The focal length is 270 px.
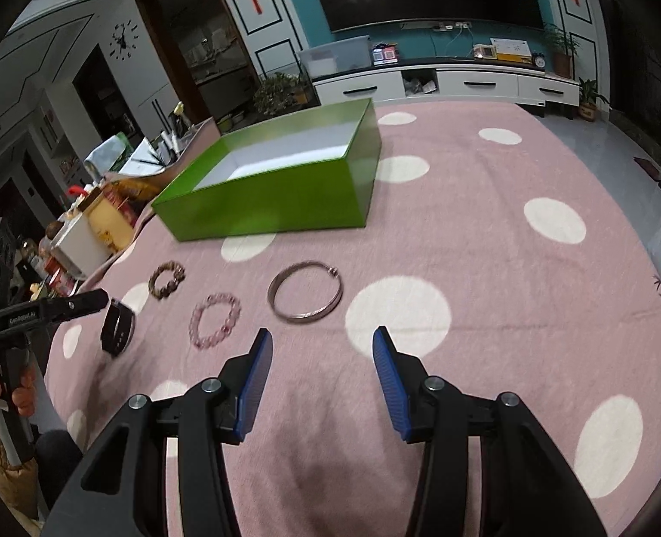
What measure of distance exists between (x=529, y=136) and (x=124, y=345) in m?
0.630

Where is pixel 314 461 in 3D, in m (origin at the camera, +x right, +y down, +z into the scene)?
(-0.009, 0.113, 0.125)

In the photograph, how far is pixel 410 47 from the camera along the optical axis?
1379 mm

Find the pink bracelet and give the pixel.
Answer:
(215,320)

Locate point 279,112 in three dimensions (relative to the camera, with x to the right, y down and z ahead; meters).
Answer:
(-0.377, -1.182, 1.724)

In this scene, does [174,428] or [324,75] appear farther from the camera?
[324,75]

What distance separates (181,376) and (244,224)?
17.1 centimetres

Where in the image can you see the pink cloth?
(500, 254)

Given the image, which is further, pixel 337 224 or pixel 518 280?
pixel 337 224

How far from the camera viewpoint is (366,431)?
0.430 feet

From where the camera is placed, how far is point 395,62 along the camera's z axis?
133.7 cm

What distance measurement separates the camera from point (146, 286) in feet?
0.969

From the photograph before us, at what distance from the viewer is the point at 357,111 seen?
13.21 inches

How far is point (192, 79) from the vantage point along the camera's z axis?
6.562ft

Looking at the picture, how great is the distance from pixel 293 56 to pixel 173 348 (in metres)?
2.214

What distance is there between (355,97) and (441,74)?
628 mm

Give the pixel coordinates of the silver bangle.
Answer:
(305, 297)

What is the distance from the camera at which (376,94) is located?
1497mm

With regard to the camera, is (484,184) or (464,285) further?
(484,184)

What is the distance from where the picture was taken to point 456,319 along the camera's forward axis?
16.1cm

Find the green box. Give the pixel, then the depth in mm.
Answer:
(277,203), 244 mm
